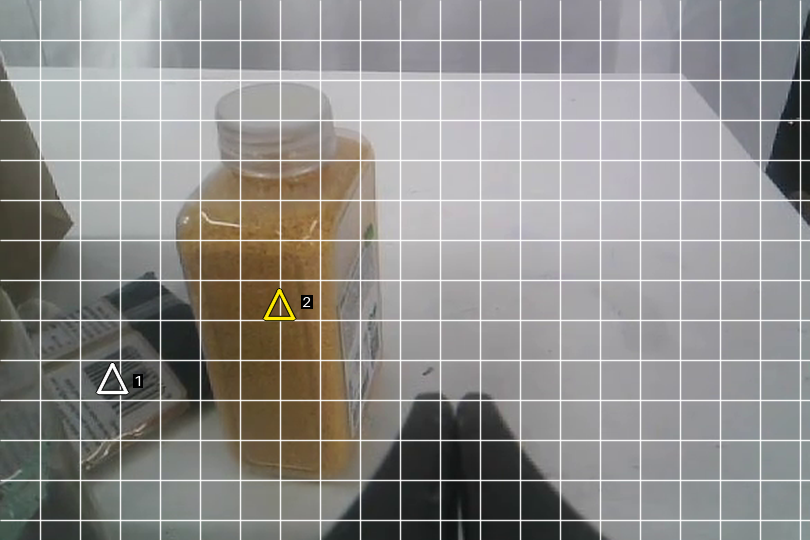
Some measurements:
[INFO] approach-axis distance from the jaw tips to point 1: 0.185 meters
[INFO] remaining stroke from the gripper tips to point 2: 0.123 meters
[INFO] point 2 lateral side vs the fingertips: Left
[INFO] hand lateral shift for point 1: Left 0.154 meters
